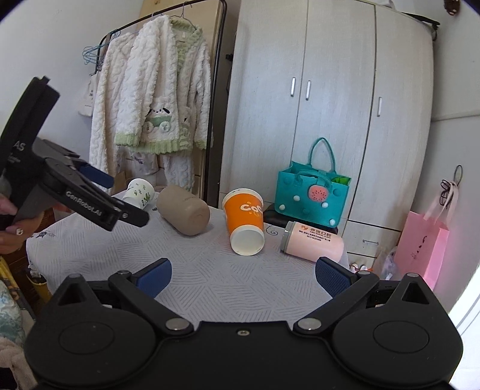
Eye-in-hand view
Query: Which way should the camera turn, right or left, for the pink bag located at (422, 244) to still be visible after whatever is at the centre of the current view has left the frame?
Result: Right
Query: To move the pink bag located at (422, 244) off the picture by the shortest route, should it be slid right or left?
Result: Right
